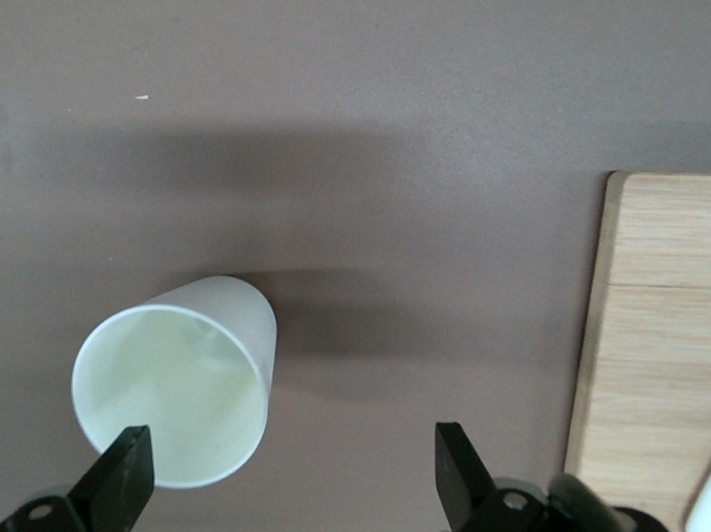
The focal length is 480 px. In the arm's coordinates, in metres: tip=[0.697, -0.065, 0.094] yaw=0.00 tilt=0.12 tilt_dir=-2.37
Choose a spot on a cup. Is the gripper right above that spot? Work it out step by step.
Cup: pixel (174, 391)
Going straight down, the gripper lands at: (318, 333)
Error right in the picture ≈ -0.065 m
Error up in the picture ≈ -0.015 m
Picture right, in the arm's axes = (cos(yaw), sin(yaw)) = (cos(0.00), sin(0.00)) = (1.000, 0.000)
Picture up, in the arm's axes = (-sin(yaw), cos(yaw)) = (0.000, 1.000)
Move = error right × picture right + error up × picture up = -0.065 × (1.000, 0.000) + (-0.015) × (0.000, 1.000) = (-0.065, -0.015) m
Target = tip + move = (0.697, -0.065) + (-0.065, -0.015) = (0.632, -0.080) m
Length of the move = √((-0.065)² + (-0.015)²) = 0.067 m
Lined up (within 0.02 m)? 0.067 ≥ 0.02, so no
